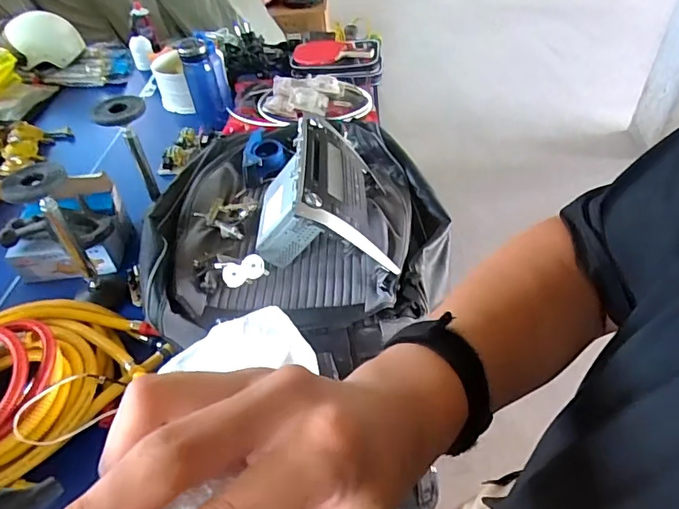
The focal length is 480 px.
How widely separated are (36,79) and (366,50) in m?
1.090

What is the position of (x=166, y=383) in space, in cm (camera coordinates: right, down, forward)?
(-6.1, 4.6, 17.2)

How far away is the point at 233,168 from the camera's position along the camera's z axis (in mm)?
1079

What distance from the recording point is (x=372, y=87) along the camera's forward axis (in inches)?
55.97

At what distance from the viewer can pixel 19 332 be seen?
0.742 meters

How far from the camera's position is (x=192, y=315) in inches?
30.71

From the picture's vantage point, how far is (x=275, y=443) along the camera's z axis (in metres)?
0.165

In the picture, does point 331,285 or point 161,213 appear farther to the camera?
point 161,213

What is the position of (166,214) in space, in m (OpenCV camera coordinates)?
(-0.344, -0.079, 0.964)

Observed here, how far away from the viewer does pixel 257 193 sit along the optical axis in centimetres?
105.0

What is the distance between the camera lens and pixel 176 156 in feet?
4.065

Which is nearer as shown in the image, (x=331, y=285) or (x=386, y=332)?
(x=386, y=332)

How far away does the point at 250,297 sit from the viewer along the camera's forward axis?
2.750ft

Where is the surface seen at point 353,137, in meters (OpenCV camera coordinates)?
(0.033, -0.273, 1.131)

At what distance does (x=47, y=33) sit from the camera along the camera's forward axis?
1.628 metres

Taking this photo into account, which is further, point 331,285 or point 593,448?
point 331,285

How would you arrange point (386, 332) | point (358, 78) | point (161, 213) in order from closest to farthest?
point (386, 332) < point (161, 213) < point (358, 78)

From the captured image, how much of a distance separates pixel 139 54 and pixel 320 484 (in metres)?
1.783

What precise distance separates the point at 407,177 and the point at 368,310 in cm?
41.3

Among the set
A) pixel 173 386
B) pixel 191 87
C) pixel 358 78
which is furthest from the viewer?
pixel 358 78

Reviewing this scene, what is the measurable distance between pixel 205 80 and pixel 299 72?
12.80 inches

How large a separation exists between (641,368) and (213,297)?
2.184ft
